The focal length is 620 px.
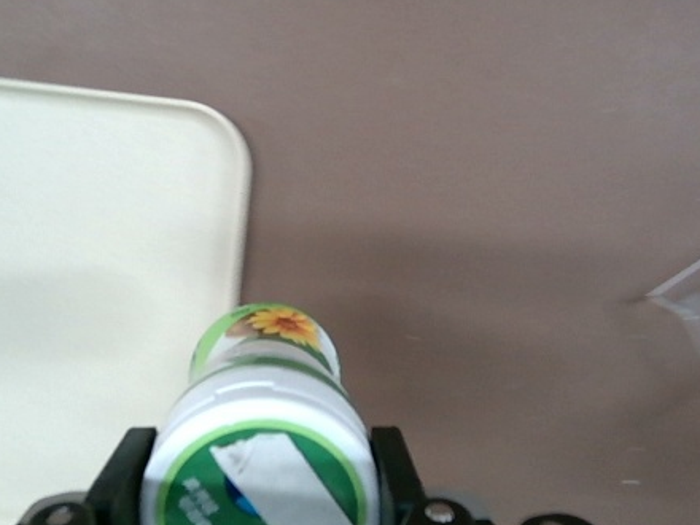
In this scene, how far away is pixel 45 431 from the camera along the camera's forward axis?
34.6 cm

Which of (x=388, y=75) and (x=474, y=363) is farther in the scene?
(x=474, y=363)

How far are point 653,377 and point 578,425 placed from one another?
5.4cm

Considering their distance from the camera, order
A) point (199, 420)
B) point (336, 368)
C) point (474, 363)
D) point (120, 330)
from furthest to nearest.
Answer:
point (474, 363) > point (120, 330) > point (336, 368) > point (199, 420)

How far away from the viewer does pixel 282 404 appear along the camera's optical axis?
0.132m

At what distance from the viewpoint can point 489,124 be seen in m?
0.343

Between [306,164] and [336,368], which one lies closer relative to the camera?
[336,368]

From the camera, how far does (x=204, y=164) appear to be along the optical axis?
1.061ft

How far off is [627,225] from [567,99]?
8.3 cm

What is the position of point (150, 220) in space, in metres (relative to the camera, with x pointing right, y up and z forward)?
(-0.109, 0.023, 0.327)

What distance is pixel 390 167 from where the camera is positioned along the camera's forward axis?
34.1cm

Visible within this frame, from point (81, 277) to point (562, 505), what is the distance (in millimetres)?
327

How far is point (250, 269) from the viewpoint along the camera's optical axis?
0.343 m

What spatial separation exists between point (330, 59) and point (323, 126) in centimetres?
3.5

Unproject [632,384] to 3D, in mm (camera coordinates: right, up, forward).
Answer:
(173, -75, 392)

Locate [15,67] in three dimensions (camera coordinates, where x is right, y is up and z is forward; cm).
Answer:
(-17.4, 10.1, 30.1)

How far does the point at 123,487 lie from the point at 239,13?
0.261 metres

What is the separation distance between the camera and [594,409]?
15.46 inches

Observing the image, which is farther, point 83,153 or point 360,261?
point 360,261

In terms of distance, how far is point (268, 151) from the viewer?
329 millimetres

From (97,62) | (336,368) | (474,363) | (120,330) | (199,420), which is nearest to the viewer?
(199,420)

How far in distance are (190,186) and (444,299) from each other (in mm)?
159

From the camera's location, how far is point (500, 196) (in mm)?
353
